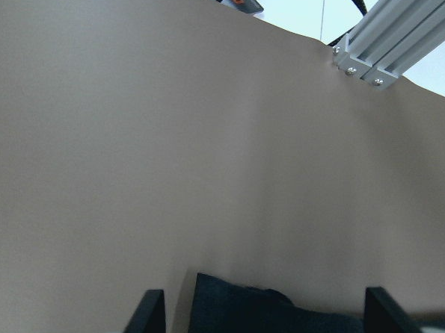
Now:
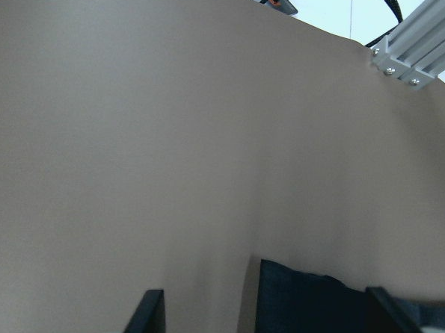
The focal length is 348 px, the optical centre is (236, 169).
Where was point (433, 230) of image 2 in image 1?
[394, 237]
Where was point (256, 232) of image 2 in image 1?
[197, 245]
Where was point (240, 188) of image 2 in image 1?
[181, 198]
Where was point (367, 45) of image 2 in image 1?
[330, 44]
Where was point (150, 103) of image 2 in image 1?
[85, 108]
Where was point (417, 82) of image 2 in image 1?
[381, 82]
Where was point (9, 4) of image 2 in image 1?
out of view
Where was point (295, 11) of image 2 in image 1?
[261, 9]
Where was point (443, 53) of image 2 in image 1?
[404, 51]
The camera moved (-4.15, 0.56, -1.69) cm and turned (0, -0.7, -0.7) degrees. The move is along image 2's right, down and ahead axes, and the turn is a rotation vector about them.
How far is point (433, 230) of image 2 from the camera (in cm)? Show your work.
In image 1: (394, 237)
Lens distortion: small
Without the rotation = (394, 237) rotated by (0, 0.7, 0.7) degrees = (398, 239)
Parallax in x = 398 - 433 = -35 px
Pixels from centre = 398 - 236 = 162 px
Depth = (focal length * move right - pixels from centre * move ahead) / parallax = (348 * (-4.15) - 162 * (-1.69)) / (-35) = (-1444.2 - (-273.78)) / (-35) = -1170.42 / (-35) = 33.4 cm
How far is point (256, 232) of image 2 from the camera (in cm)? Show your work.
In image 1: (197, 245)
Lens distortion: small
Without the rotation = (197, 245) rotated by (0, 0.7, 0.7) degrees = (200, 244)
Parallax in x = 200 - 256 = -56 px
Pixels from centre = 200 - 236 = -36 px
Depth = (focal length * move right - pixels from centre * move ahead) / parallax = (348 * (-4.15) - (-36) * (-1.69)) / (-56) = (-1444.2 - 60.84) / (-56) = -1505.04 / (-56) = 26.9 cm
